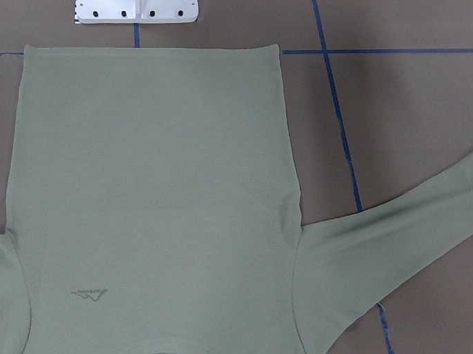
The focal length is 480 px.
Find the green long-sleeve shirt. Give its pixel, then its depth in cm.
(152, 263), 81.4 cm
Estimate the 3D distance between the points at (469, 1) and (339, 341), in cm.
85.8
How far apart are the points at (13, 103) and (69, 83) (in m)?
0.115
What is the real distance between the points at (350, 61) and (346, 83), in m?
0.057
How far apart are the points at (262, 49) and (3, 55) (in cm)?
53.4
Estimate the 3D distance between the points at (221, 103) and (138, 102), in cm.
16.5
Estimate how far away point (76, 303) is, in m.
0.781
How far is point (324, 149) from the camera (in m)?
0.923
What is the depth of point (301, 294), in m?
0.801
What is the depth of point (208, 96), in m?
0.962
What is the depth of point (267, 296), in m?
0.798
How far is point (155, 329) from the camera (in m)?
0.770
